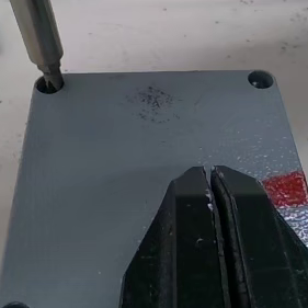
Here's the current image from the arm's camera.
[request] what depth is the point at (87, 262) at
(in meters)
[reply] About 0.094 m
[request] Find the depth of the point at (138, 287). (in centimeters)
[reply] About 6.6 cm
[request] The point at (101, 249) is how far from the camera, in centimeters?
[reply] About 9.5 cm
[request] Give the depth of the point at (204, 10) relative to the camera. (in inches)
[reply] About 9.4 in
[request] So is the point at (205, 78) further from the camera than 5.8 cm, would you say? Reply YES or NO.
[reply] YES
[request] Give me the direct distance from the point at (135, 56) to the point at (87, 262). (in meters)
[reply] About 0.140 m
